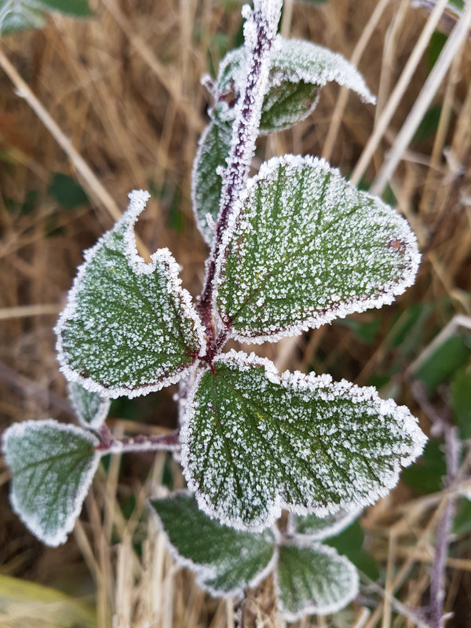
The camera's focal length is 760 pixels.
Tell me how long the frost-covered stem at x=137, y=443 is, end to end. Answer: 2.0 cm
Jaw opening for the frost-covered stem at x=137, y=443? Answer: 0.3 cm
